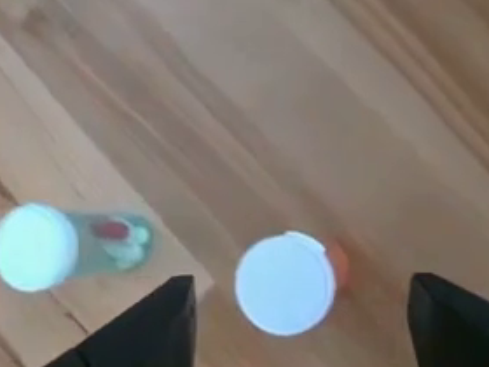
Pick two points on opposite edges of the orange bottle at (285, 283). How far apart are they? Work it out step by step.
Actual span ≈ 2.8 cm
Edge pixels: (260, 329), (312, 238)
Span in the image = √((312 − 260)² + (329 − 238)²) = 105 px
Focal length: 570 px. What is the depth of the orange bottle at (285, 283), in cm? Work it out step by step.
Depth = focal length × actual span / span in the image = 570 × 2.8 / 105 = 15.2 cm
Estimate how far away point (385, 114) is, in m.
0.205
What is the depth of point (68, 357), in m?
0.072
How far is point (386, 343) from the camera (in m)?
0.202
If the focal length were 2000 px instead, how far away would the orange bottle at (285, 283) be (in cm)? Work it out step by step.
Depth = focal length × actual span / span in the image = 2000 × 2.8 / 105 = 53.3 cm
